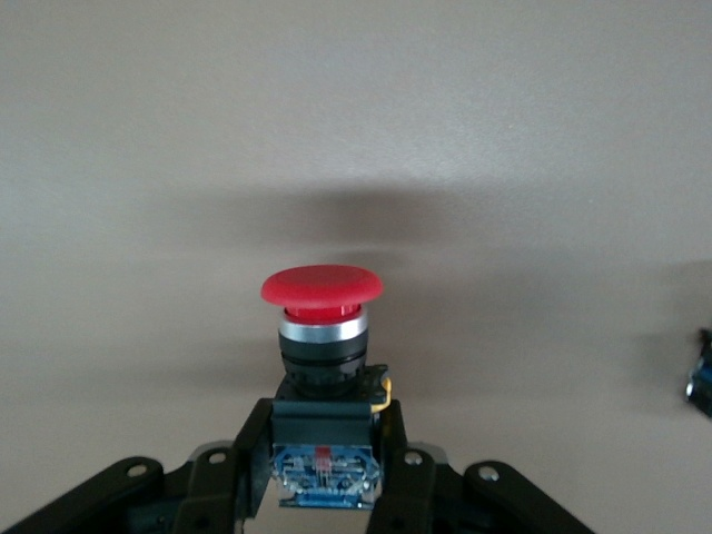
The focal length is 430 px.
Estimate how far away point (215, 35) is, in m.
0.207
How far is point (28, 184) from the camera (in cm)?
22.7
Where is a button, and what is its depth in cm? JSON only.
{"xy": [322, 287], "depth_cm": 13.2}
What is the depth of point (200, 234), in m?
0.225
